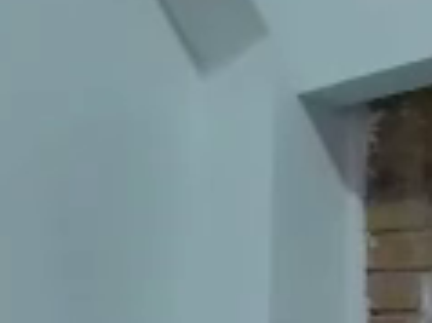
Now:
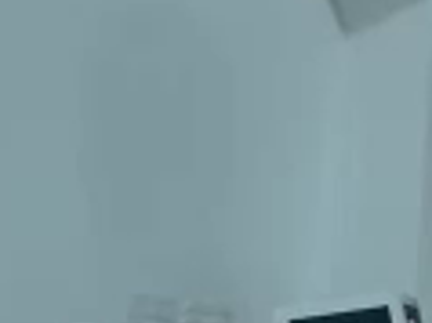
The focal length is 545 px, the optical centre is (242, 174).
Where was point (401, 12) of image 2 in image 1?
[247, 50]
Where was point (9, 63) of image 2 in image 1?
out of view
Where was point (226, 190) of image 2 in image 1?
[81, 251]
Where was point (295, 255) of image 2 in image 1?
[163, 299]
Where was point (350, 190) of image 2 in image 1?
[210, 231]
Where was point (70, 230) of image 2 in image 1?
out of view
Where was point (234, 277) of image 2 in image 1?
out of view
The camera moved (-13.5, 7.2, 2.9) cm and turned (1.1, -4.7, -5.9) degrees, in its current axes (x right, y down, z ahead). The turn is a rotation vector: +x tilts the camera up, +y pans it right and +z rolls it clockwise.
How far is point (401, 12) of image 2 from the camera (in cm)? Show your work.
In image 1: (247, 50)
Lens distortion: too large to triangulate
Depth by eye ≈ 74.3 cm
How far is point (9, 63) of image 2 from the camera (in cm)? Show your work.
In image 1: out of view, so can't triangulate
Depth by eye ≈ 47.6 cm
